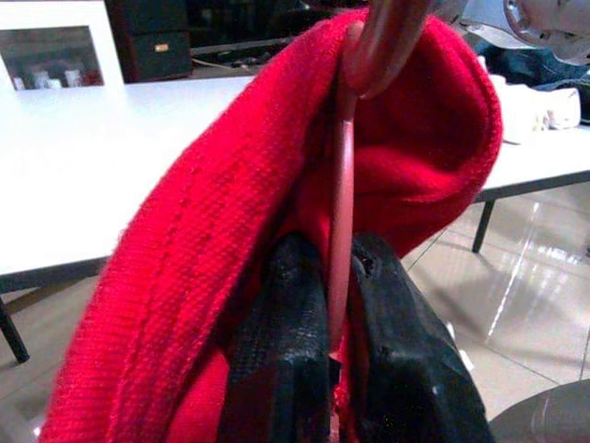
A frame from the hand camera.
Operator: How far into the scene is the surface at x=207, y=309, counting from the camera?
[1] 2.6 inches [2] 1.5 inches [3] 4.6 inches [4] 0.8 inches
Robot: [1]
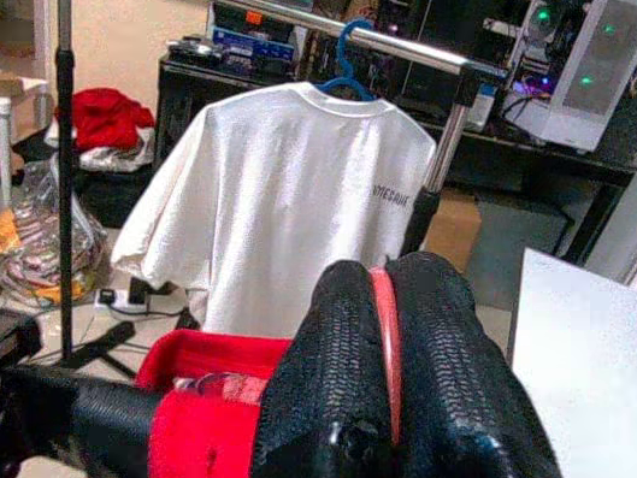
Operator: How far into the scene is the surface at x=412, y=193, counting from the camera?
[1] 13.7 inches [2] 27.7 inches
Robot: [2]
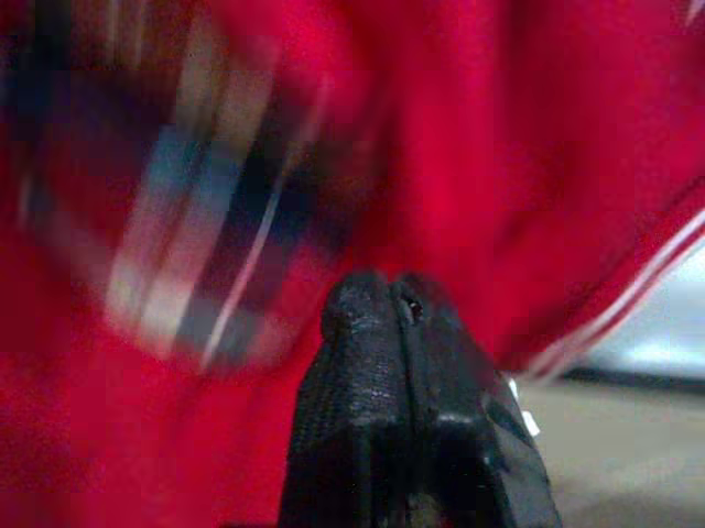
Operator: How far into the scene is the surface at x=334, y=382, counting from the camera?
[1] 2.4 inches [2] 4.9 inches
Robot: [1]
